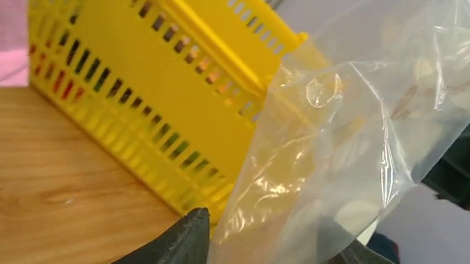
How far am I from the yellow basket at x=157, y=47, measured at the fingertips, in cm? Round it. Write numbers in words.
=> thirty-two centimetres
